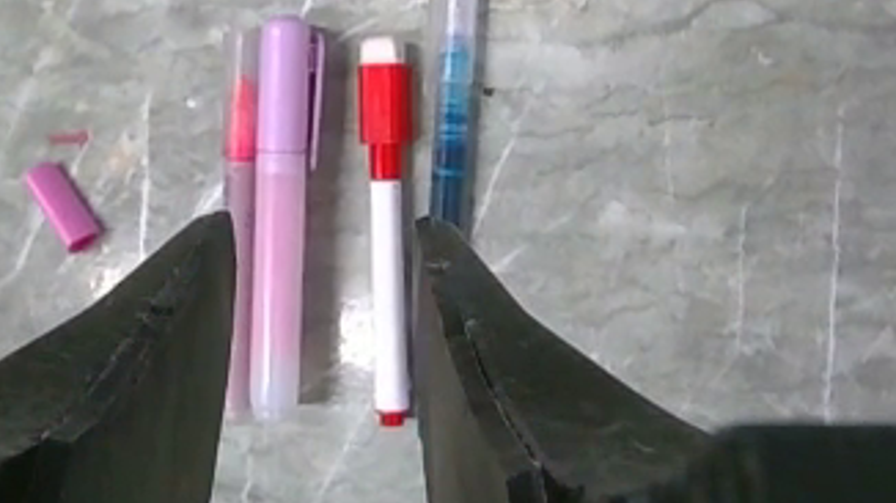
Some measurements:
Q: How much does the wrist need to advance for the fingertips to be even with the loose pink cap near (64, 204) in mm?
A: 122 mm.
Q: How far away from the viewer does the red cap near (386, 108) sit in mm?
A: 309 mm.
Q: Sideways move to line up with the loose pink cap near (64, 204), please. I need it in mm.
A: Left by 91 mm.
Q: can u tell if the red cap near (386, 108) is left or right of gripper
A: Right.
